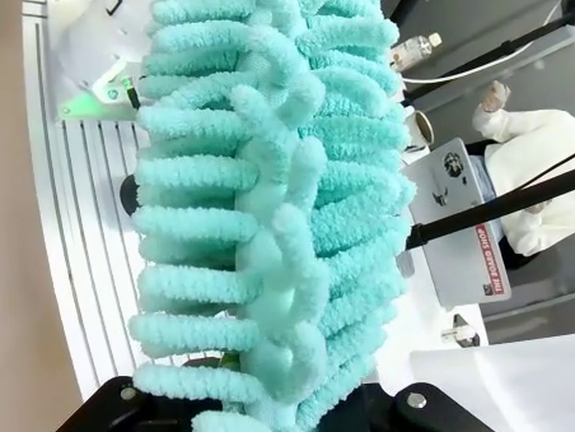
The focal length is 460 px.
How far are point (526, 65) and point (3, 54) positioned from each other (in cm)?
225.0

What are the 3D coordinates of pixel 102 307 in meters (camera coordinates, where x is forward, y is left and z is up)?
(0.573, 0.245, -0.124)

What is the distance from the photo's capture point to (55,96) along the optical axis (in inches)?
23.41

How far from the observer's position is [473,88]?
2160 mm

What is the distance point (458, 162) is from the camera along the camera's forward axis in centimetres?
91.5

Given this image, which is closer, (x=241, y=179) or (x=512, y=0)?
(x=241, y=179)

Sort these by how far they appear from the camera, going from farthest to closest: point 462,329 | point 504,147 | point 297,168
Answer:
point 504,147 → point 462,329 → point 297,168

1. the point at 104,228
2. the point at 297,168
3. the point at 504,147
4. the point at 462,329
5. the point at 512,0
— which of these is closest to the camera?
the point at 297,168

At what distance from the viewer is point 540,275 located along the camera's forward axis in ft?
7.17

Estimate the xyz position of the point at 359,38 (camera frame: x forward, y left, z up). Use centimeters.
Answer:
(9.8, -1.7, 3.9)

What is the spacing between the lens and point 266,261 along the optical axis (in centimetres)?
8.5

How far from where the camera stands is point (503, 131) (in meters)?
1.58

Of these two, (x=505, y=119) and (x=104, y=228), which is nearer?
(x=104, y=228)

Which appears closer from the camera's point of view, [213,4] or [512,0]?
[213,4]

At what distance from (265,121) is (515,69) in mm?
2368

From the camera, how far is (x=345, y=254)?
96mm

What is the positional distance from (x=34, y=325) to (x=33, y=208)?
4.58 inches

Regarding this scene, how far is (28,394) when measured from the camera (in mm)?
350

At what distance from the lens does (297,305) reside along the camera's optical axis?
0.273 ft

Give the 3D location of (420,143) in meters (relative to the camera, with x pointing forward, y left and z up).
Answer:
(1.054, -0.316, 0.169)

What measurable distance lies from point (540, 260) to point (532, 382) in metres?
1.84

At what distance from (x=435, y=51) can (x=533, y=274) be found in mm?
1269

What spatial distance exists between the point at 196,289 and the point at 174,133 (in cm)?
3.1
